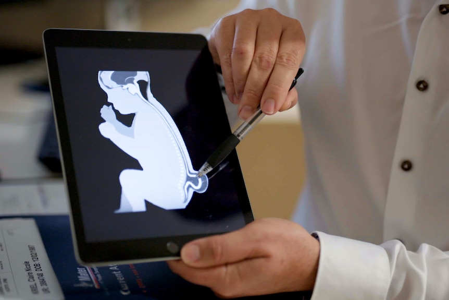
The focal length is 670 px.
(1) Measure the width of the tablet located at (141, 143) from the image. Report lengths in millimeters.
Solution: Somewhere near 145mm.
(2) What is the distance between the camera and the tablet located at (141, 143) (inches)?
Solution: The camera is 22.3in from the tablet located at (141, 143).
